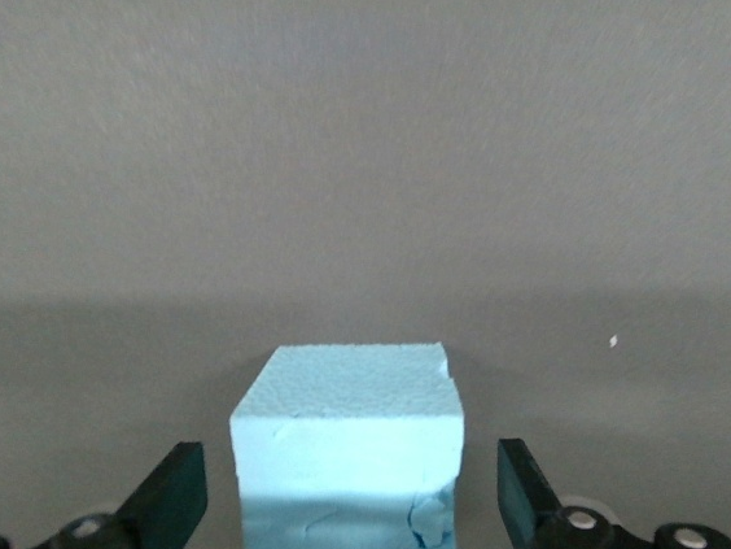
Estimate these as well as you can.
Input: I want to know how far the blue block @ [350, 467] is from pixel [621, 74]. I need it in cm. Roughly is fine.
Output: 15 cm
Input: How far is it from pixel [556, 216] over to pixel [145, 343] (cm)? Roughly is fine.
Output: 16 cm
Input: Between pixel [528, 317] and pixel [92, 388], what's the distance (cm)? Roughly is fine.
Output: 16 cm
Input: how far is it pixel [716, 188] to pixel [503, 441]
I need it in cm. Roughly is fine.
Output: 12 cm
